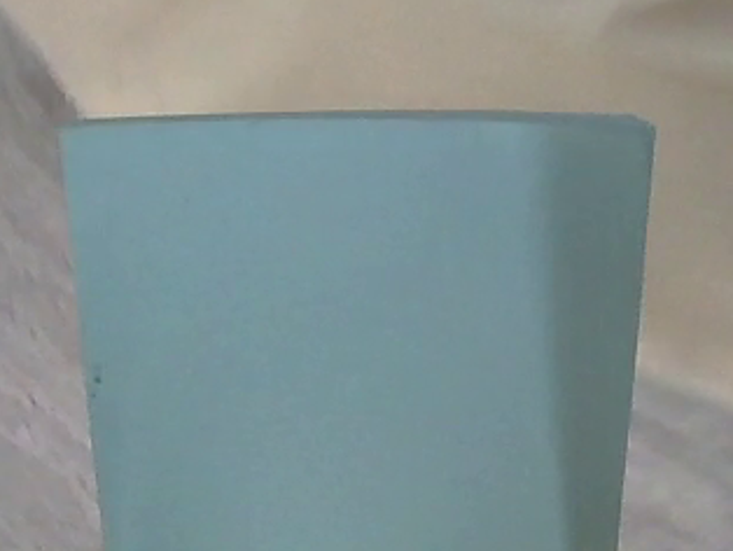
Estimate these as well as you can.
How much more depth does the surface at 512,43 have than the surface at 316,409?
7.0 centimetres
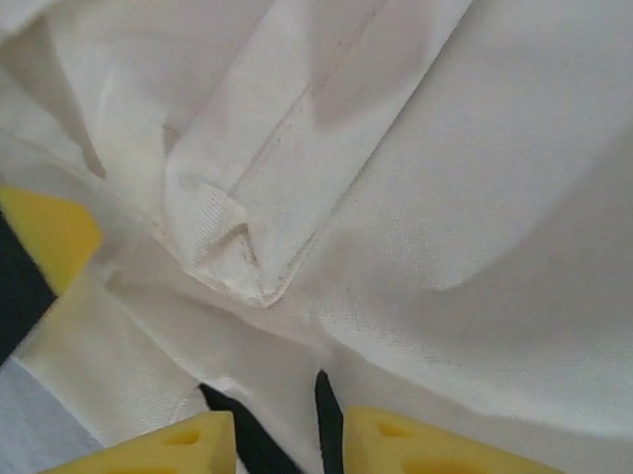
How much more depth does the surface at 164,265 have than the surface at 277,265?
2.3 centimetres
